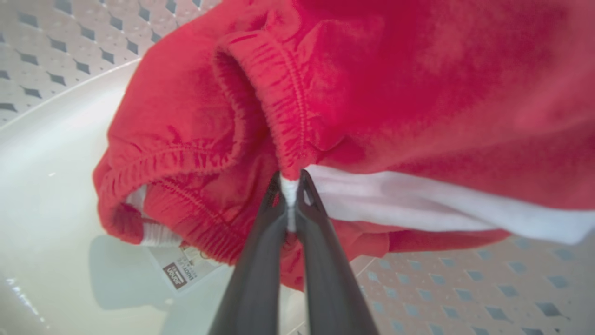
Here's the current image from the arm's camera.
Question: Estimate the camera's range to pixel (366, 267).
Answer: 6.4 inches.

Question: From where this photo was taken, how far away is pixel (465, 266)?
Answer: 4.8 inches.

Question: Find the real distance, not the image one, between pixel (391, 258) and pixel (200, 289).
Answer: 5.2 inches.

Question: Looking at this photo, what's the depth of pixel (200, 289)?
Answer: 6.0 inches.

Question: How far into the scene is pixel (404, 275), counting from the camera?
Answer: 5.6 inches.

